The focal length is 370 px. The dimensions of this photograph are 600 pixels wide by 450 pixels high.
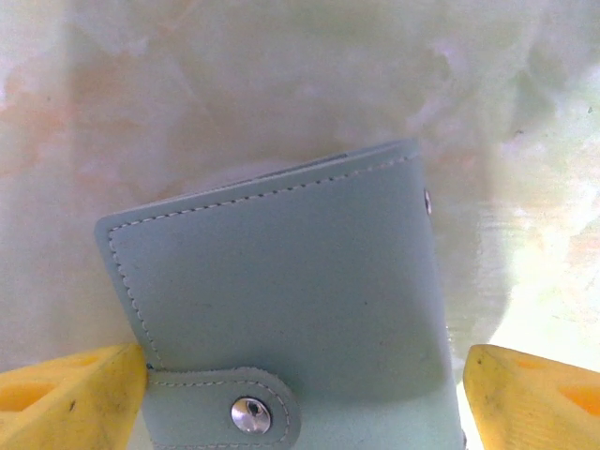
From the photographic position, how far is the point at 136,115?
0.287ft

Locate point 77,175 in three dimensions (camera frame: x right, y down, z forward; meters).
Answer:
(-0.054, -0.012, 0.088)

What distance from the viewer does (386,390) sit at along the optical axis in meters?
0.087

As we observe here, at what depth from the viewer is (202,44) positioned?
87 mm

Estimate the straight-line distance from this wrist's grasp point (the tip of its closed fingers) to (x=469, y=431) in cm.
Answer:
8.4

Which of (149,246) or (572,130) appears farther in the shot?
(572,130)

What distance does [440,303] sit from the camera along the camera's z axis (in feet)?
0.288

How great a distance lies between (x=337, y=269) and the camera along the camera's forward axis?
0.263 feet

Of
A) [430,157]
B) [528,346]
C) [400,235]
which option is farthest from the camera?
[528,346]

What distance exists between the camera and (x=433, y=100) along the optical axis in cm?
10.1

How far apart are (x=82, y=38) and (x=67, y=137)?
0.073ft

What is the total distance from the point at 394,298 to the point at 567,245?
0.263 feet

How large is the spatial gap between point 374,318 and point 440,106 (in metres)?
0.061

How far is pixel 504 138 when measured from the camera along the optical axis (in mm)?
108

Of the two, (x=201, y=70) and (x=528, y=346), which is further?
(x=528, y=346)

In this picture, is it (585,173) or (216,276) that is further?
(585,173)

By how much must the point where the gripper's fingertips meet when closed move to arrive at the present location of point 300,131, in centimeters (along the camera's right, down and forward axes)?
(-0.1, -5.4, 0.1)

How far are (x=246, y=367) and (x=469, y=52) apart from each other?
0.101 metres

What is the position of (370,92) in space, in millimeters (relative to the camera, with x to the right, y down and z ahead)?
(19, -35, 97)

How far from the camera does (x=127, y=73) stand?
85 millimetres

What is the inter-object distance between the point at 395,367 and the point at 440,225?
4.6cm

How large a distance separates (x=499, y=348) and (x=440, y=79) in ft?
0.232

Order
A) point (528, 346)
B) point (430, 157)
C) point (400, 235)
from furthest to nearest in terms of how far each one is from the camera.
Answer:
point (528, 346) > point (430, 157) > point (400, 235)

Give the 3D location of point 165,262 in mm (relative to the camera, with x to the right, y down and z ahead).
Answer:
(-30, 9, 82)

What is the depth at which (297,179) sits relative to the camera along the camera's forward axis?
7.7 cm

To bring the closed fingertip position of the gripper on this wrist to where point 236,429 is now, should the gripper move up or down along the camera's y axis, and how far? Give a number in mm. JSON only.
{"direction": "down", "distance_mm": 19}

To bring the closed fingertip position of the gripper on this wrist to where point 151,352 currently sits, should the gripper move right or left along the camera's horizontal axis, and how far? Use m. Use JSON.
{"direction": "left", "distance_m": 0.037}
